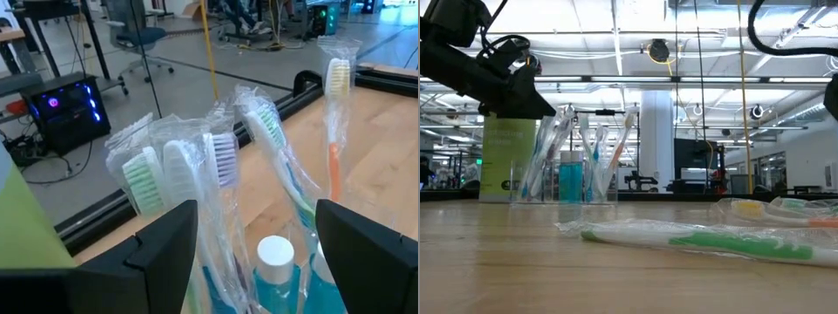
What's the left-right, up-down, front-back correction to get the jaws on the white cap at (275, 256) in centimetres? Leave out the unit. Use signs: + is right and up and forward. [+1.7, -5.4, +3.9]
